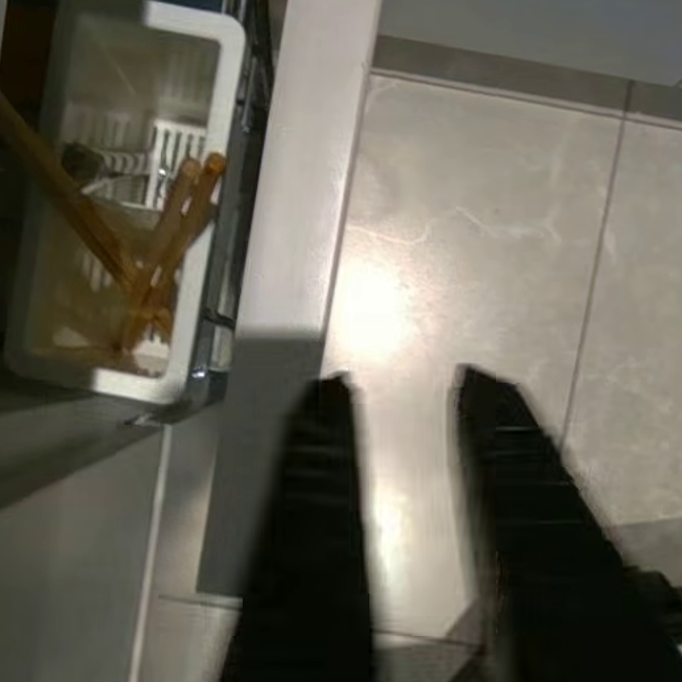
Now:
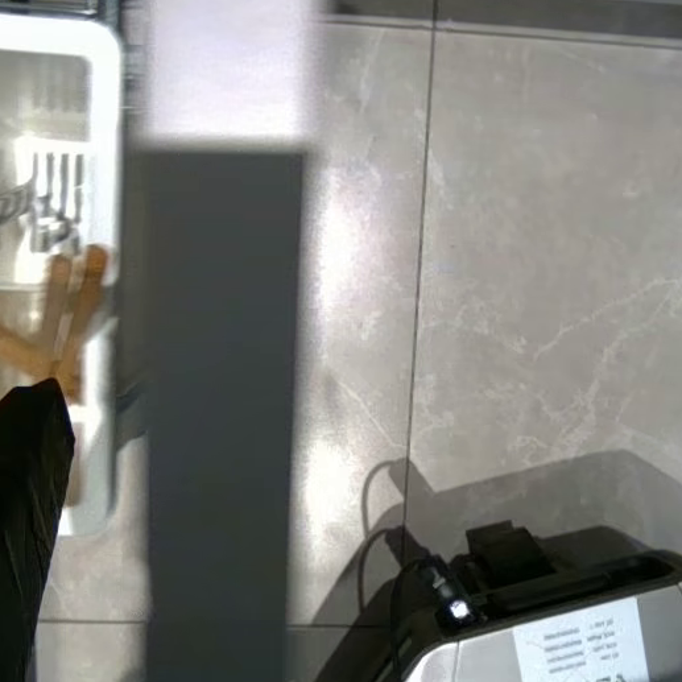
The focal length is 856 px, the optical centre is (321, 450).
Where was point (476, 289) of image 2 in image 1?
[634, 350]
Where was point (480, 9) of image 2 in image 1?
[667, 107]
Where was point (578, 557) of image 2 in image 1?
out of view
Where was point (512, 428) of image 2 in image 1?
[651, 481]
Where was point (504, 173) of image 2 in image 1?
[672, 250]
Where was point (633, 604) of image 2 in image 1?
out of view
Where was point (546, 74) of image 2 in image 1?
out of view
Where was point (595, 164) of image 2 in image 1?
out of view
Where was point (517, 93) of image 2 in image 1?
out of view
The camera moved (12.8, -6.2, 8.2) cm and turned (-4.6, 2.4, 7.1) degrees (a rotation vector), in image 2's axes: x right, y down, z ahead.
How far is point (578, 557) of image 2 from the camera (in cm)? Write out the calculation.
In image 1: out of view, so can't triangulate
Depth ≈ 88.1 cm
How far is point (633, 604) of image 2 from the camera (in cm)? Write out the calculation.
In image 1: out of view, so can't triangulate
Depth ≈ 65.3 cm
